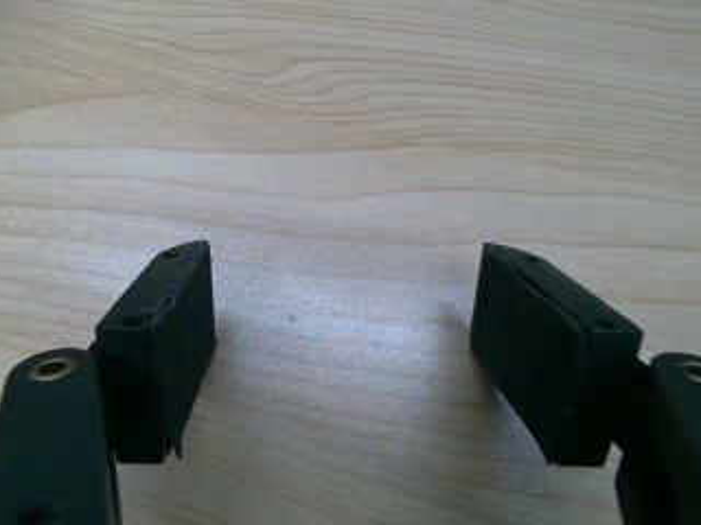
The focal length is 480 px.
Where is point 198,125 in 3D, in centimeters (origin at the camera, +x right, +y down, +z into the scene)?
(-4.4, -4.0, 13.4)

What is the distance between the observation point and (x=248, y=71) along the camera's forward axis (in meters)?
0.147

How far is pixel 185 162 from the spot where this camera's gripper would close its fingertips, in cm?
5.7

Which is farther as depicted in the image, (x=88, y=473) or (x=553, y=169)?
(x=553, y=169)

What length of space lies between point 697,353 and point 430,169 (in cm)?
7.5

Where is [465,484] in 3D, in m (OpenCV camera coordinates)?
(0.022, 0.043, 0.095)

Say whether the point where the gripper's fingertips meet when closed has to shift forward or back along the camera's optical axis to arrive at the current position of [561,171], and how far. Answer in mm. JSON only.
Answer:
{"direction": "forward", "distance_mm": 24}

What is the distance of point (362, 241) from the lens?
120 mm

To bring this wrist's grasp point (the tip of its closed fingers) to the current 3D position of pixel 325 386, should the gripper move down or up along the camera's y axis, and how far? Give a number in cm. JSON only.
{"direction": "down", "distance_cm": 2.0}

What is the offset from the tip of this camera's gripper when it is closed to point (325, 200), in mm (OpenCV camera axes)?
(-5, -23, 13)

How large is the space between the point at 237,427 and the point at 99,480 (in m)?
0.054

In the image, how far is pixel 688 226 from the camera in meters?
0.131

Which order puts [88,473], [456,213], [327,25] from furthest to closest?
[327,25] > [456,213] > [88,473]

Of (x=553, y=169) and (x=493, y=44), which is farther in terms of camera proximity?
(x=493, y=44)

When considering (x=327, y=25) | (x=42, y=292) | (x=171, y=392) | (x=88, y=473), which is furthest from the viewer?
(x=327, y=25)

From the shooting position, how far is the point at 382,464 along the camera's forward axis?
9.5 cm

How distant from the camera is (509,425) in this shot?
3.99 inches

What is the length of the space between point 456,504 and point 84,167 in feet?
0.400

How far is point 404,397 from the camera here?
0.102m

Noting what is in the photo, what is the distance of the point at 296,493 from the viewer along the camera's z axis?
91mm

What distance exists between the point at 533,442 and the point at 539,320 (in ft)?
0.125

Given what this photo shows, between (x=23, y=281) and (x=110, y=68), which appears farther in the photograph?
(x=110, y=68)

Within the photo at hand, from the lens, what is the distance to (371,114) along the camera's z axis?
14.2cm

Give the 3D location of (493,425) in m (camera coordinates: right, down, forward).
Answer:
(0.029, 0.034, 0.101)

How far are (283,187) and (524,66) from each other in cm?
9.0

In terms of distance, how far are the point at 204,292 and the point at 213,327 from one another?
15 mm

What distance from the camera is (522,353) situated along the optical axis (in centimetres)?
7.9
